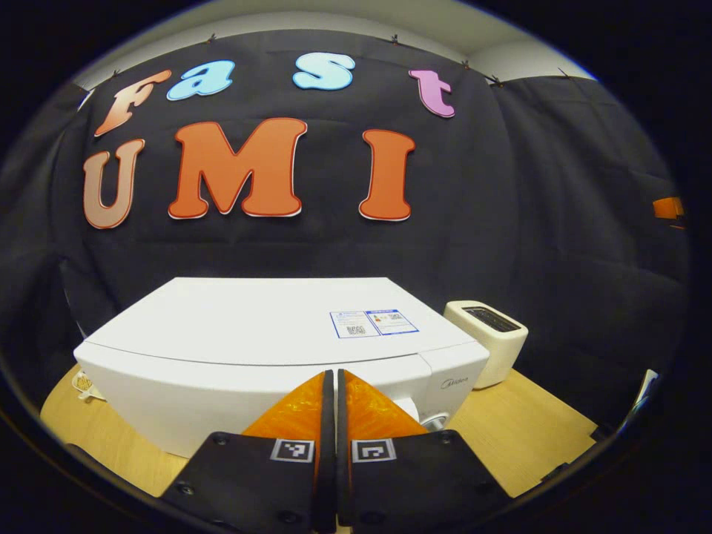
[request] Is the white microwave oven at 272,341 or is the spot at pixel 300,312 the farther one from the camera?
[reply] The spot at pixel 300,312.
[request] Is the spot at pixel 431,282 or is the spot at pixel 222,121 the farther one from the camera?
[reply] The spot at pixel 431,282.
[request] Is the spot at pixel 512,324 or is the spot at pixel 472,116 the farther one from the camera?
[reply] The spot at pixel 472,116.
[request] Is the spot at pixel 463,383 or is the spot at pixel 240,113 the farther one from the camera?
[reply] The spot at pixel 240,113.
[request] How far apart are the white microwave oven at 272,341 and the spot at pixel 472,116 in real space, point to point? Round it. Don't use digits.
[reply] One hundred three centimetres.
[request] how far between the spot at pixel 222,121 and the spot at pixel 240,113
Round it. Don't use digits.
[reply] Five centimetres.
